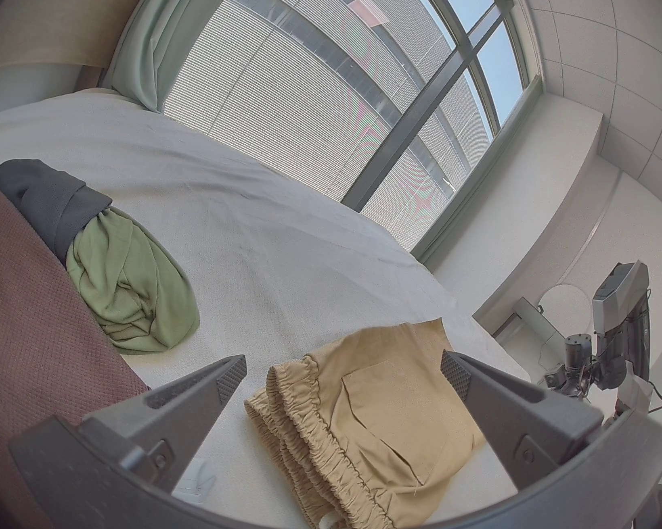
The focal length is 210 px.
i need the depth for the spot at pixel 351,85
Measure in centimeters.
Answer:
94.9 cm.
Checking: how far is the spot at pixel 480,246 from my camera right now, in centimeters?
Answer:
171.0 cm.
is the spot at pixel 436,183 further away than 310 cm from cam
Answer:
No.
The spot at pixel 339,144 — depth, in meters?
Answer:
1.180 m.
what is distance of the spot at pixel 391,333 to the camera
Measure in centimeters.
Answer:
29.8 cm.
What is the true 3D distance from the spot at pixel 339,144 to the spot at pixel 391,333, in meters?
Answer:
1.226 m.
